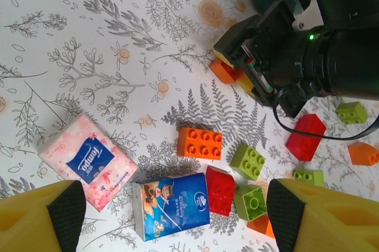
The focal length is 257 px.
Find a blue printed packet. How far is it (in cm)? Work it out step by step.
Pixel: (170, 203)
Opposite edges: (133, 212), (208, 202)
Size in the image = √((208 - 133)² + (212 - 202)²) = 76 px
Physical size ≈ 7.8 cm
Distance from the camera = focal length · physical size / size in the image = 257 · 7.8 / 76 = 26.4 cm
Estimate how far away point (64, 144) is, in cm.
21.9
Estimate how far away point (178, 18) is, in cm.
32.2
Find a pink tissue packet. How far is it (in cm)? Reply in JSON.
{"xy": [87, 159], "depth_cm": 22.4}
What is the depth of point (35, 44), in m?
0.25
